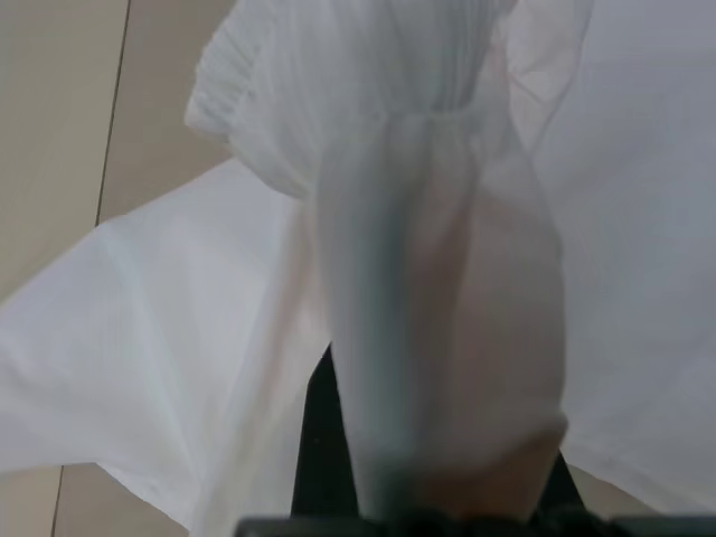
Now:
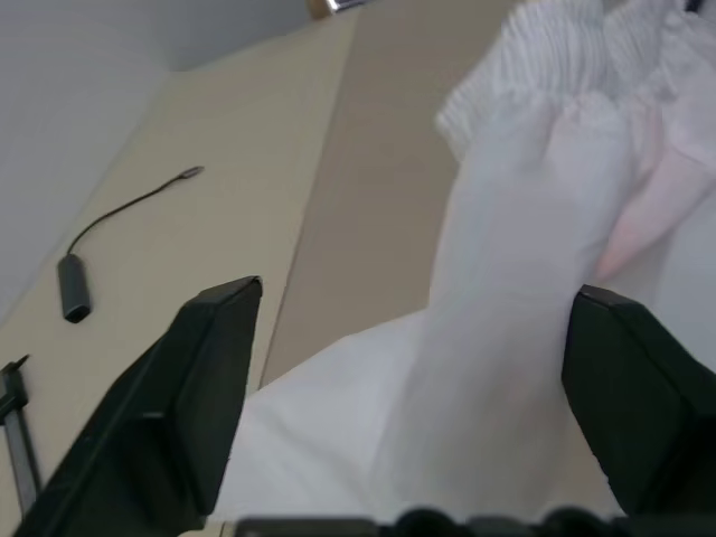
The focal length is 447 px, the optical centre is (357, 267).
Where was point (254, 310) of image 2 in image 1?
on the gripper
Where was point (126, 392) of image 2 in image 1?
on the gripper
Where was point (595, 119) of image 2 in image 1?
moved
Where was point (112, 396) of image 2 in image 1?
on the gripper
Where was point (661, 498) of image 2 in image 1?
on the gripper
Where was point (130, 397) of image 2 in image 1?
on the gripper
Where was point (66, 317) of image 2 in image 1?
out of view
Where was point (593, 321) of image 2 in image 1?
on the gripper
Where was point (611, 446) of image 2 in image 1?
on the gripper
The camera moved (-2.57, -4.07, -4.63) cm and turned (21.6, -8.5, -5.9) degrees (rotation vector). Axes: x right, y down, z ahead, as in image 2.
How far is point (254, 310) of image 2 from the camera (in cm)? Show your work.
Match in image 1: it moves with the camera, so can't triangulate
Depth ≈ 10.2 cm
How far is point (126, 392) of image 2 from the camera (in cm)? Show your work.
Match in image 1: it moves with the camera, so can't triangulate
Depth ≈ 6.3 cm
